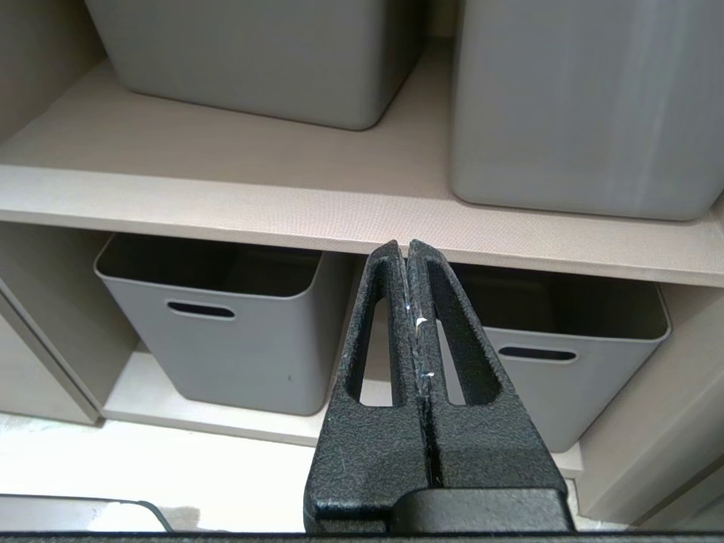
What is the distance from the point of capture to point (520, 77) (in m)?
0.333

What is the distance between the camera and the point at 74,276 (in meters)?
0.623

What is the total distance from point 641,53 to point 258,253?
0.642m

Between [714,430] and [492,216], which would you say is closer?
[492,216]

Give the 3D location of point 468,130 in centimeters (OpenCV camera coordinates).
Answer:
(8.2, -10.9, 37.5)

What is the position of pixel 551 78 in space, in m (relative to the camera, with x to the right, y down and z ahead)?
(0.130, -0.132, 0.330)

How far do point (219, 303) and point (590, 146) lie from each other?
0.383m

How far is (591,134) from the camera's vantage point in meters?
0.359

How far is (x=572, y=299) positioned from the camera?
0.720 m

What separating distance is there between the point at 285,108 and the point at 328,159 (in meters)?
0.085

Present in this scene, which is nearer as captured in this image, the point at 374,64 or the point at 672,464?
the point at 374,64

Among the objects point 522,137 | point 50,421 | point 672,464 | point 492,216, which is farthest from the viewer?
point 50,421

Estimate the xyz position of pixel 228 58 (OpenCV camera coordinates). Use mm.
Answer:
(-135, -216, 490)

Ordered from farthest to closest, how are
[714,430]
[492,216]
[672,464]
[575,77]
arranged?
1. [672,464]
2. [714,430]
3. [492,216]
4. [575,77]

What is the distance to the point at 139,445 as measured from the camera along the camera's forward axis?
0.717m

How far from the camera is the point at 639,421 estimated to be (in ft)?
1.817

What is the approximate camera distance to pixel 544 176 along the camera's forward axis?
39.4 cm

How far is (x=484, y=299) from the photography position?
0.805 meters

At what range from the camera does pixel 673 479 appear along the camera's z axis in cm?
58.3

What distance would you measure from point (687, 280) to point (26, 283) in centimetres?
66.8

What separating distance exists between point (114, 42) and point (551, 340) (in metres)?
0.557

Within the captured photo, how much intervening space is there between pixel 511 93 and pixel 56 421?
0.779 meters

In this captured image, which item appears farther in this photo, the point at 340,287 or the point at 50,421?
the point at 50,421
